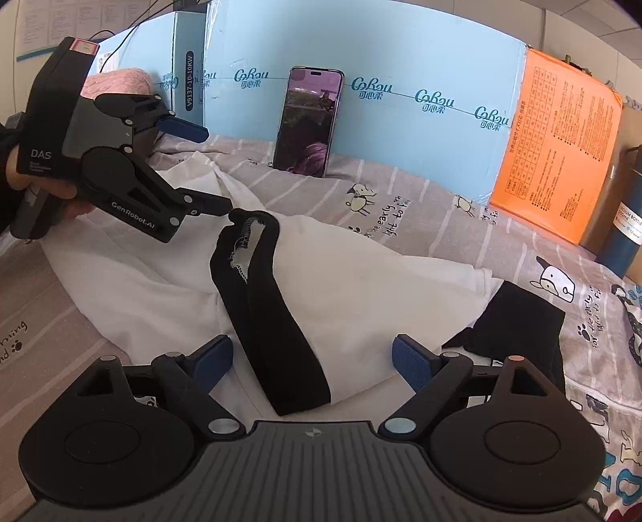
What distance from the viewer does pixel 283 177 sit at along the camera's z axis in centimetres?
36.9

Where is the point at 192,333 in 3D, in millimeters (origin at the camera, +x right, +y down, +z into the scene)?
(-68, 38, 162)

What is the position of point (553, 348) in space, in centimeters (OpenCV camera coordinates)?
(18.4, 6.1, 16.6)

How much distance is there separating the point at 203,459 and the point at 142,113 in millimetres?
284

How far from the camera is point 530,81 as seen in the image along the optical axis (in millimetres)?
306

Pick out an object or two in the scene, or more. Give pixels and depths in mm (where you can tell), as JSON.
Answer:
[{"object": "phone", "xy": [309, 120], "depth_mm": 371}, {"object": "patterned bedsheet", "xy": [421, 208], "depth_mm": 308}, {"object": "black collar", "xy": [261, 305], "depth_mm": 153}, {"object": "orange board", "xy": [562, 160]}, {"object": "white shirt", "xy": [353, 280]}]

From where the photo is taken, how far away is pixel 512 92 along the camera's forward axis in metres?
0.297

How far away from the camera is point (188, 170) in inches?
14.26

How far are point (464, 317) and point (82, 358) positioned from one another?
0.255m

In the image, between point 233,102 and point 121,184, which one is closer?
point 121,184

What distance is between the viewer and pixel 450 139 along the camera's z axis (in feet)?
1.199

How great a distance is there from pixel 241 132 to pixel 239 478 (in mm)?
473

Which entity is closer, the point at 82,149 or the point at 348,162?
the point at 82,149

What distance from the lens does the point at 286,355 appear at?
139 millimetres

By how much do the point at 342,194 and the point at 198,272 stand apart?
191 mm

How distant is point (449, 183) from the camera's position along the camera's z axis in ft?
1.318

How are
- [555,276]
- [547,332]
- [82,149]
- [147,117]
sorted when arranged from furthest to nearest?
[555,276] → [147,117] → [547,332] → [82,149]

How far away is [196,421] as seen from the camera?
0.183 feet
